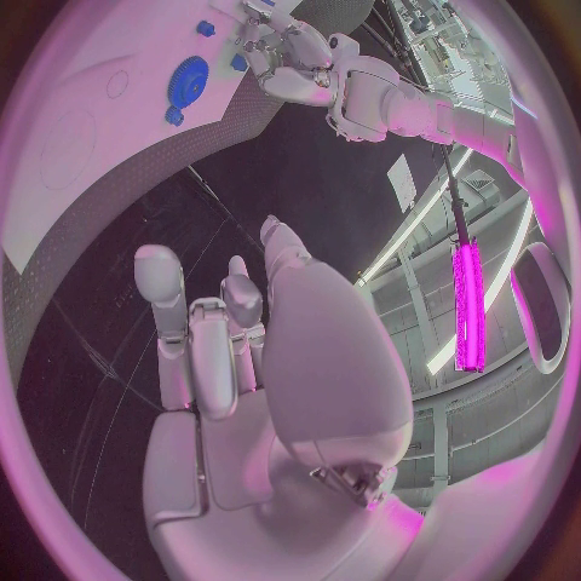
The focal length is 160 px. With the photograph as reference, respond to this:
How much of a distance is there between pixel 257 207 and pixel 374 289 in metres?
2.968

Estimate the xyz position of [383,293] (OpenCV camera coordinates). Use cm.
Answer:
(192.9, 5.6, 288.6)

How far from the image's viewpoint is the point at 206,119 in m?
0.224

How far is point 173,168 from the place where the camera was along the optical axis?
0.818 ft

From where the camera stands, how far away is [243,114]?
337 millimetres

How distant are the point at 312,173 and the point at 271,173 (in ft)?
0.812

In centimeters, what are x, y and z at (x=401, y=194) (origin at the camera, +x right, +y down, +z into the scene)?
(87.0, -57.7, 96.3)

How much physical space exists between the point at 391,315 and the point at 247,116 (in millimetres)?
3100

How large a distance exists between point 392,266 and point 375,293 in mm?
555

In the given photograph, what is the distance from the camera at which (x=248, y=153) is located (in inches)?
30.96

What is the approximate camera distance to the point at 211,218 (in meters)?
0.791

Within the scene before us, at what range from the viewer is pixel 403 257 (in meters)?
2.310

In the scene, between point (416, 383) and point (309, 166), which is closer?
point (309, 166)

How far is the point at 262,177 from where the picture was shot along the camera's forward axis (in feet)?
2.816

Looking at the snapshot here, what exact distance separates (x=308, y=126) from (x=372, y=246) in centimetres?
81.9

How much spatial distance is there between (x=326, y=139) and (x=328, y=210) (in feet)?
1.176

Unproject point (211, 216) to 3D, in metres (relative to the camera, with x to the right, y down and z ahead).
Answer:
(-0.400, -0.320, 0.793)

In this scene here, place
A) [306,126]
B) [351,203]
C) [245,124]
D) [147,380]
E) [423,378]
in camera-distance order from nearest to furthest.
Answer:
1. [245,124]
2. [147,380]
3. [306,126]
4. [351,203]
5. [423,378]

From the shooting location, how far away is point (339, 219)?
1025mm

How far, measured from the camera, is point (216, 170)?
0.792 m

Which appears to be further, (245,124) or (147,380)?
(147,380)

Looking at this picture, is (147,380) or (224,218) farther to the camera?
(224,218)

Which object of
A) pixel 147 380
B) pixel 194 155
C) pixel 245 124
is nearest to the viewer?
pixel 194 155
